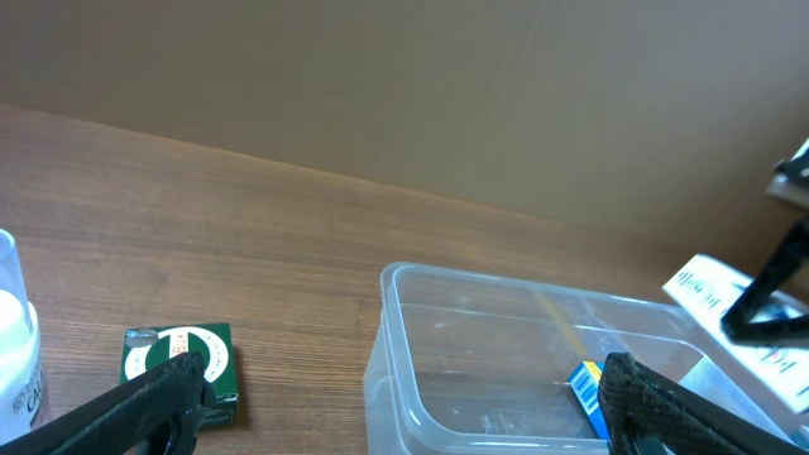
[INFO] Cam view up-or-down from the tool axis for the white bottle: down
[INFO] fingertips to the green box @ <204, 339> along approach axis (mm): 135
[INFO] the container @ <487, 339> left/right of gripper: right
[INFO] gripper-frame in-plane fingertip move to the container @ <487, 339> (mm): 66 right / 154 down
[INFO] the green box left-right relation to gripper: left
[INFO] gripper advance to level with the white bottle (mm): 40
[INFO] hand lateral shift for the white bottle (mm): 144 left
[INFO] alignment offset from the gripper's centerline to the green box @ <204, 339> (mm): 131 left / 110 down
